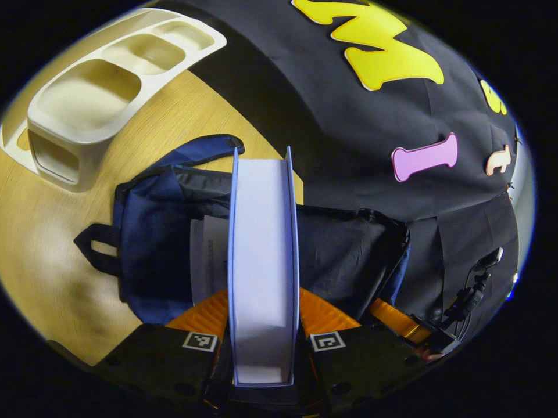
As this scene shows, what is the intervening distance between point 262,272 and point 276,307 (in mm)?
26

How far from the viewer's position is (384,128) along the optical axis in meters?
0.389

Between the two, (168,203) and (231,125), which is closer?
(168,203)

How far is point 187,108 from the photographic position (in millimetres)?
279

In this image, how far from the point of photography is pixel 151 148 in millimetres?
219

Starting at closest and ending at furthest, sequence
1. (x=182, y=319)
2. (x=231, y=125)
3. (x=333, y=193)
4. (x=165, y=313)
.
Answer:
(x=182, y=319), (x=165, y=313), (x=231, y=125), (x=333, y=193)

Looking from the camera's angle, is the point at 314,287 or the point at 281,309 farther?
the point at 314,287

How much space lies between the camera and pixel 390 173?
53.7 centimetres

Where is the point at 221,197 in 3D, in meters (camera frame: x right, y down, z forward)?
(-0.081, -0.019, 0.248)

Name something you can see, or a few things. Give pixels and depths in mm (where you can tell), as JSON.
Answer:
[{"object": "cream bookshelf", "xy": [93, 98]}, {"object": "pale blue book", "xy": [263, 255], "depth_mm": 100}, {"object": "navy schoolbag", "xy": [349, 261], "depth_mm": 223}, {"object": "wooden counter", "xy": [35, 232]}]

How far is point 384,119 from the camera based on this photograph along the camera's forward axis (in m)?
0.369

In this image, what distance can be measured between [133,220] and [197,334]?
6.57 inches

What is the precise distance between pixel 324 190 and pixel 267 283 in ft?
2.108

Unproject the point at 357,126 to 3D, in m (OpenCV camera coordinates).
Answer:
(0.208, -0.243, 0.403)

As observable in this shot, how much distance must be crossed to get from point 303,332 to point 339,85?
19.15 inches

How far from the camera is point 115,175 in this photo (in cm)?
16.7

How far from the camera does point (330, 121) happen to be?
16.16 inches

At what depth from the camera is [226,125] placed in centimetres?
37.5
